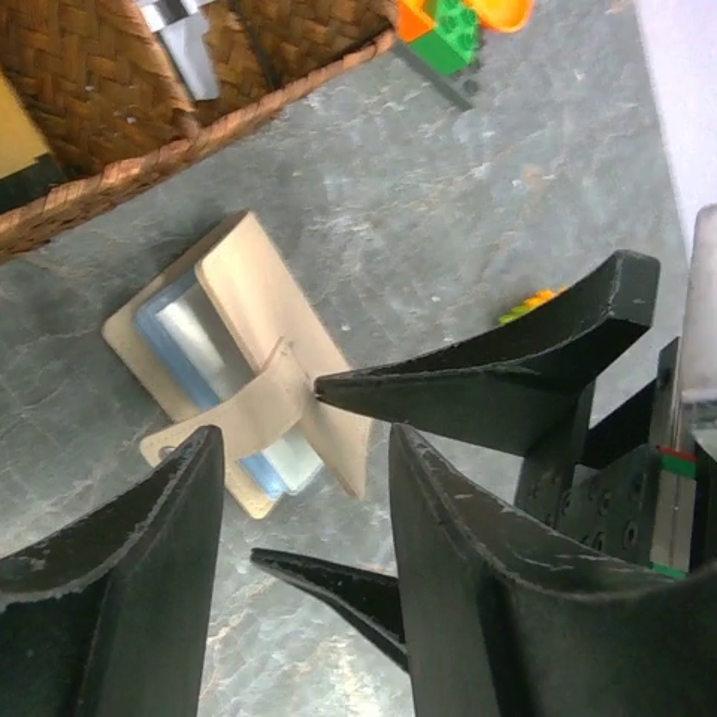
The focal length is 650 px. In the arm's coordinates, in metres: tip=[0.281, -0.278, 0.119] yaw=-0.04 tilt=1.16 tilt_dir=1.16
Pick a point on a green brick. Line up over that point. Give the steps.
Green brick: at (445, 45)
Spot straight below the gripper: (114, 445)
Gap right in the picture ~ 0.158 m
Gap up in the picture ~ 0.208 m
Picture right, in the arm's axes = (cos(yaw), sin(yaw)) = (cos(-0.04), sin(-0.04)) = (0.999, -0.040)
Picture up, in the arm's axes = (-sin(yaw), cos(yaw)) = (0.040, 0.999)
Move = gap right * picture right + gap up * picture up = 0.158 * (0.999, -0.040) + 0.208 * (0.040, 0.999) = (0.166, 0.201) m
Target = tip + move = (0.281, -0.278) + (0.166, 0.201) = (0.447, -0.077) m
Distance to move = sqrt(0.166**2 + 0.201**2) = 0.261 m
Lined up to begin with (within 0.02 m)? 0.261 >= 0.02, so no
